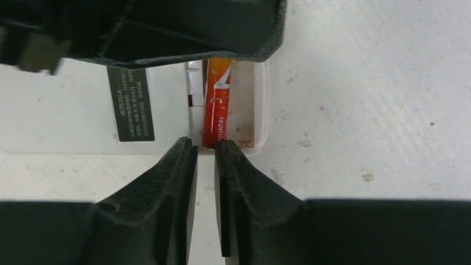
Tell me how far the end effector's fingertips are from the red-orange battery. Give it in inches. A rough figure will do. Just the number.
=> 1
